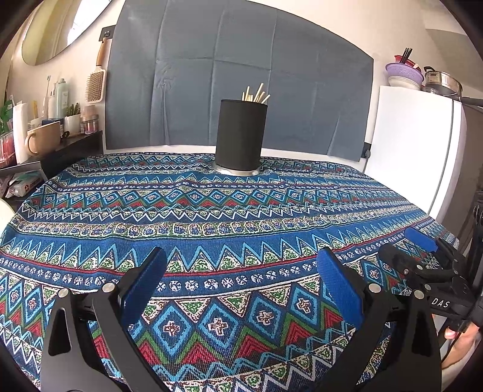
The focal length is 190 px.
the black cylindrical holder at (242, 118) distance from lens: 36.3 cm
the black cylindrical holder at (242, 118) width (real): 10.2 cm
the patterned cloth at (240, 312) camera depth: 12.9 cm
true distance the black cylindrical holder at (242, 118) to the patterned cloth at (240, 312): 34.6 cm
